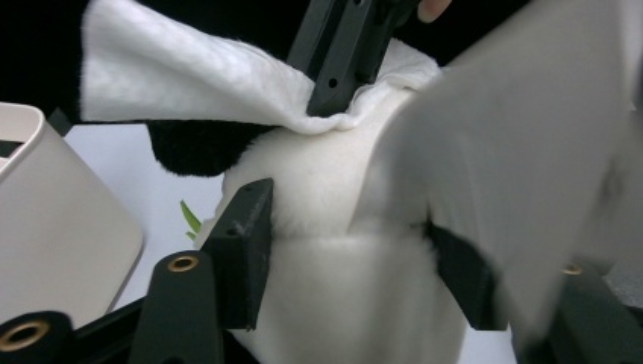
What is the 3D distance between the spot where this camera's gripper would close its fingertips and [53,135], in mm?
217

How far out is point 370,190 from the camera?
8.8 centimetres

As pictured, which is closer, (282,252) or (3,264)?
(282,252)

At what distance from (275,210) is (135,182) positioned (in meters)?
0.34

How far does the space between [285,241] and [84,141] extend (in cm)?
44.9

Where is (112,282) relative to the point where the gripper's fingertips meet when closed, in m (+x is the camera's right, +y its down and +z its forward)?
(-0.184, 0.077, 0.159)

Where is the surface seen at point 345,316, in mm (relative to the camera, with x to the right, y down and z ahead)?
(6, 35, 87)

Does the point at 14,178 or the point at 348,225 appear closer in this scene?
the point at 348,225

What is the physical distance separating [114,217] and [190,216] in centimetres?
7.3

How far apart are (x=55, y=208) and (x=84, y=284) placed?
66mm

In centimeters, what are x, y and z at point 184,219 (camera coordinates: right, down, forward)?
(-13.8, 3.7, 32.9)

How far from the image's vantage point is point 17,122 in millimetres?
235

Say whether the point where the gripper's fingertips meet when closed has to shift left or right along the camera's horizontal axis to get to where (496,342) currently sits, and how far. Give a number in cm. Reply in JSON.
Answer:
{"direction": "right", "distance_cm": 11.6}

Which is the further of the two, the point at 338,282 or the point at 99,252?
the point at 99,252

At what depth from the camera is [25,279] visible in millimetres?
202

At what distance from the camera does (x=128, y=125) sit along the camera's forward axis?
434 mm

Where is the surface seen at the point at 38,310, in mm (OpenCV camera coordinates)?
(-184, 83, 212)

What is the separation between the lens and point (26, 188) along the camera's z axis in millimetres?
197

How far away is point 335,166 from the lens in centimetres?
9.0

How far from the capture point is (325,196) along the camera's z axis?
8.9cm

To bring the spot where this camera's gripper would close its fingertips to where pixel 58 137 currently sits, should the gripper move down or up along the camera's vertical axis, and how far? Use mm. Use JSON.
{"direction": "up", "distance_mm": 38}

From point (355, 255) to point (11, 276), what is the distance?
0.735ft

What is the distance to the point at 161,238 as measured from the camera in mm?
318

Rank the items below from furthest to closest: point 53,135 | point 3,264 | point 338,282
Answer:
point 53,135
point 3,264
point 338,282

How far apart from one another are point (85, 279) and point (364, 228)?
253 millimetres

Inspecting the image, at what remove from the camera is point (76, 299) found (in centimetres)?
23.9

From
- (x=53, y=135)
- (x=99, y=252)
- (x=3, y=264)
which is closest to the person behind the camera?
(x=3, y=264)
